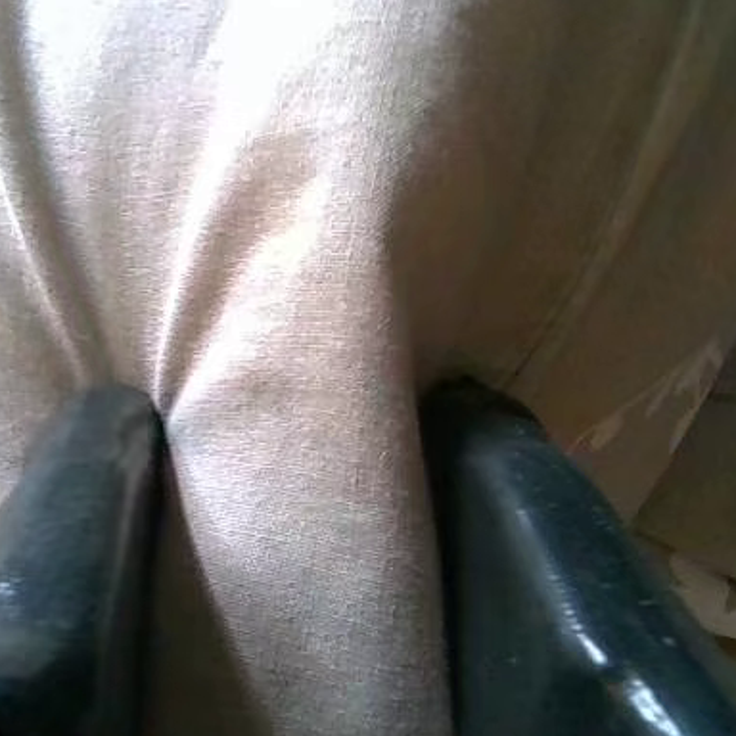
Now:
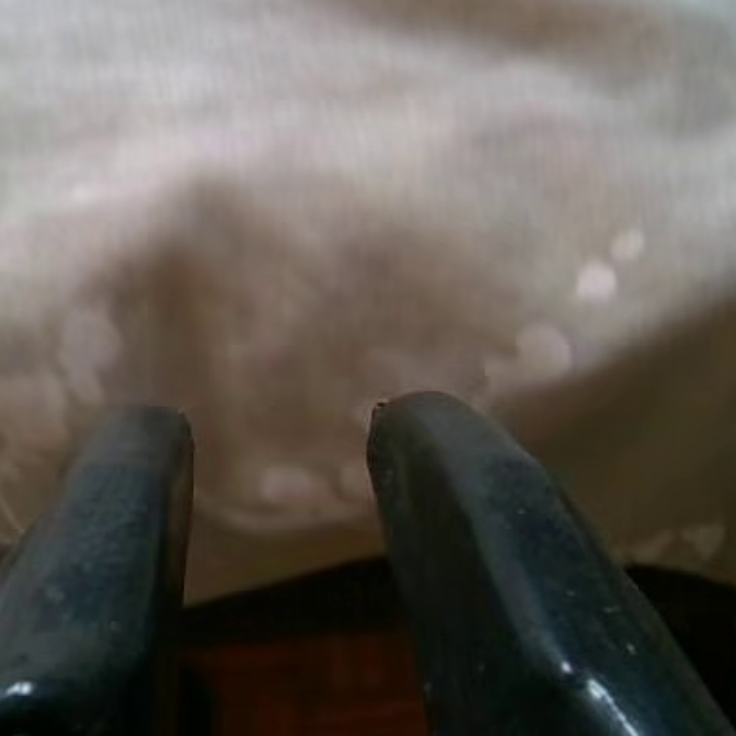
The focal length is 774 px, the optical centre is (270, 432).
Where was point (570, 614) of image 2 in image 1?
on the gripper
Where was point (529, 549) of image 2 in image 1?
on the gripper
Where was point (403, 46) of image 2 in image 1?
out of view
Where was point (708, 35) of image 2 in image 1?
out of view
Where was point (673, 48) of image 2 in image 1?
out of view
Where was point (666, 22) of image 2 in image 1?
out of view
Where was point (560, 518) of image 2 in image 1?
on the gripper
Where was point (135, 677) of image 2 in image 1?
on the gripper
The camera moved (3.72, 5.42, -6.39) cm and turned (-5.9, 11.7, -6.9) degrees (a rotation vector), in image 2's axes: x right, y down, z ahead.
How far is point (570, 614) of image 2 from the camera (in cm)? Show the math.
Same point in image 1: it moves with the camera, so can't triangulate
Depth by eye ≈ 5.8 cm
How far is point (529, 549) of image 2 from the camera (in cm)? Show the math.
Same point in image 1: it moves with the camera, so can't triangulate
Depth by eye ≈ 6.3 cm
